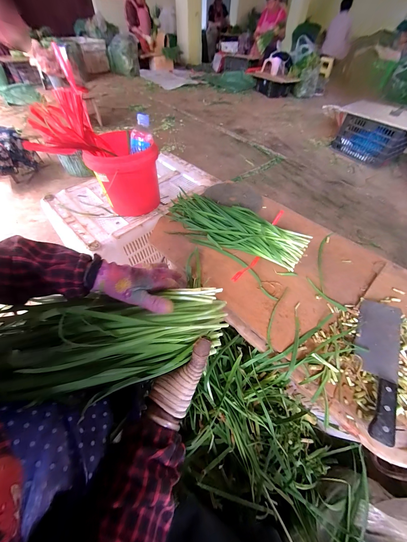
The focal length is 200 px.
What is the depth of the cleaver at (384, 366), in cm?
38.7
